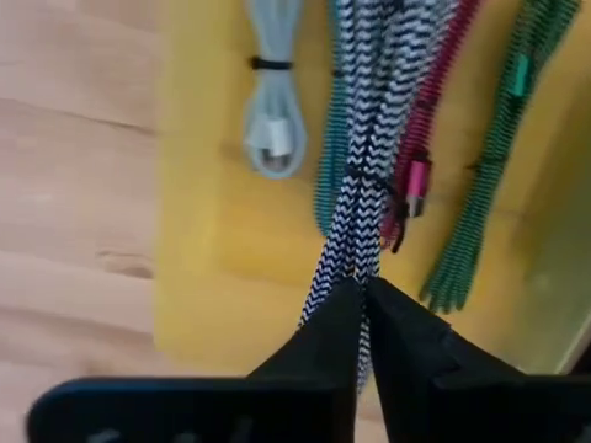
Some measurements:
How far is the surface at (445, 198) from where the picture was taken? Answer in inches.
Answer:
8.3 in
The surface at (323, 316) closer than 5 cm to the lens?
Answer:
No
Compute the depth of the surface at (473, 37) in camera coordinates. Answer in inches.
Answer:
7.0 in
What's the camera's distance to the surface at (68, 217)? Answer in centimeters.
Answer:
23.5 cm
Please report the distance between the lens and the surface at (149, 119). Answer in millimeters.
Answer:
209 mm
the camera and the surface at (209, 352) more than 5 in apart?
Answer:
Yes
